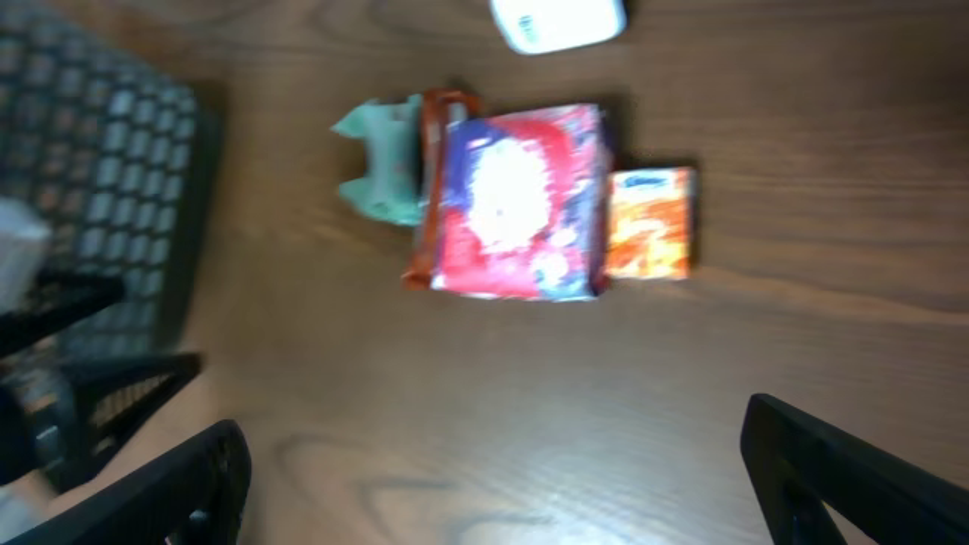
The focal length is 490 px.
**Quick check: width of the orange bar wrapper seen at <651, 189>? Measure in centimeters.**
Maybe 5.0 cm.

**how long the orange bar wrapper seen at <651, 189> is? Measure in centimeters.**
I'd guess 7.3 cm.

